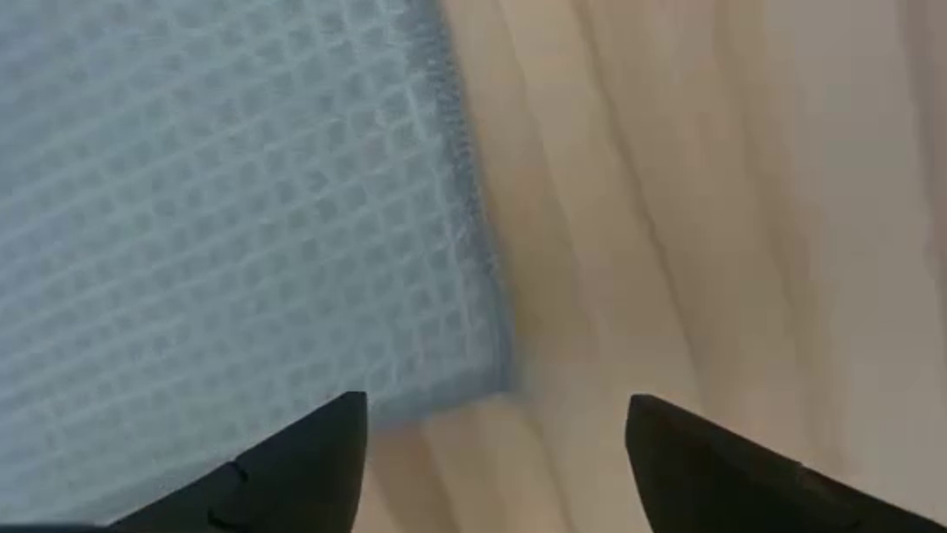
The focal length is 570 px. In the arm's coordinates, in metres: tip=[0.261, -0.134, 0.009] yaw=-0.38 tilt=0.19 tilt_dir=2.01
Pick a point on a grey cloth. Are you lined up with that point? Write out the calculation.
Grey cloth: pixel (198, 256)
Where the gripper would land: (517, 371)
Gap right in the picture ≈ -0.077 m
Gap up in the picture ≈ 0.026 m
Picture right, in the arm's axes = (cos(yaw), sin(yaw)) = (cos(-0.38), sin(-0.38)) = (0.929, -0.371)
Picture up, in the arm's axes = (-sin(yaw), cos(yaw)) = (0.371, 0.929)
Move = gap right × picture right + gap up × picture up = -0.077 × (0.929, -0.371) + 0.026 × (0.371, 0.929) = (-0.062, 0.053) m
Target = tip + move = (0.261, -0.134) + (-0.062, 0.053) = (0.199, -0.081) m
Distance to move = √((-0.062)² + 0.053²) = 0.082 m
Lined up (within 0.02 m)? 0.082 ≥ 0.02, so no
